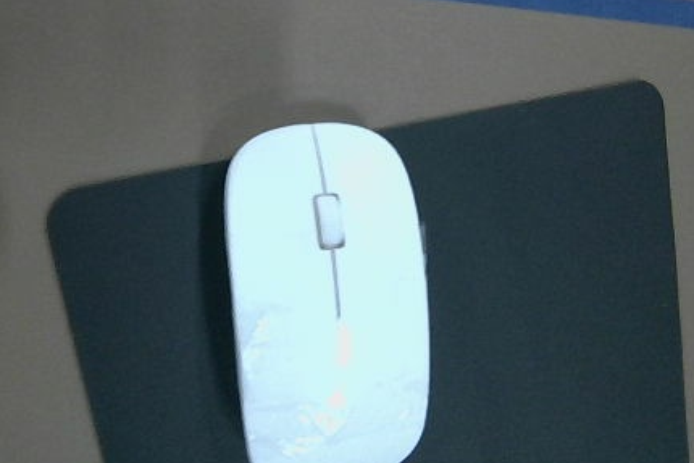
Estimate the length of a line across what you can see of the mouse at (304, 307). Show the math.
Real span ≈ 5.6 cm
Edges: (232, 314), (427, 296)
Span in pixels = √((427 - 232)² + (314 - 296)²) = 196 px
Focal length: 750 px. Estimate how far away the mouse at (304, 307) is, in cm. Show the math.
Depth = focal length · real span / span in pixels = 750 · 5.6 / 196 = 21.4 cm
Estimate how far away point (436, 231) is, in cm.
24.0
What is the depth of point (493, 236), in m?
0.24
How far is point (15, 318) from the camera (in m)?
0.21
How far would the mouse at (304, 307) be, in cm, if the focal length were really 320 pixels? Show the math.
Depth = focal length · real span / span in pixels = 320 · 5.6 / 196 = 9.1 cm
